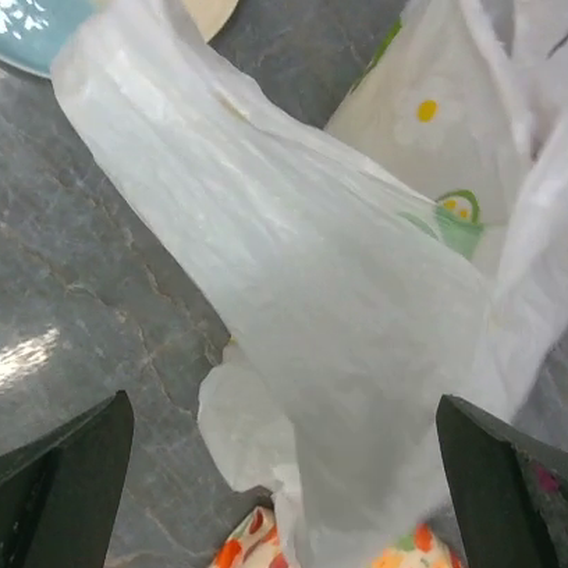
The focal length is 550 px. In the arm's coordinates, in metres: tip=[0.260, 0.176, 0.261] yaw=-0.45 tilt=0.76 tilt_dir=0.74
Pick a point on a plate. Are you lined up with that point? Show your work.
Plate: pixel (22, 34)
Going straight down, the gripper lands at: (169, 310)
Gap right in the image: about -0.078 m
Gap up in the image: about 0.163 m
Image right, in the arm's axes = (cos(yaw), sin(yaw)) = (cos(-0.45), sin(-0.45)) = (0.900, -0.435)
Image up, in the arm's axes = (-sin(yaw), cos(yaw)) = (0.435, 0.900)
Move = gap right * image right + gap up * image up = -0.078 * (0.900, -0.435) + 0.163 * (0.435, 0.900) = (0.001, 0.181) m
Goal = tip + move = (0.260, 0.176) + (0.001, 0.181) = (0.261, 0.357) m
Distance to move = sqrt(0.001^2 + 0.181^2) = 0.181 m
Lined up (within 0.02 m)? 0.181 >= 0.02, so no
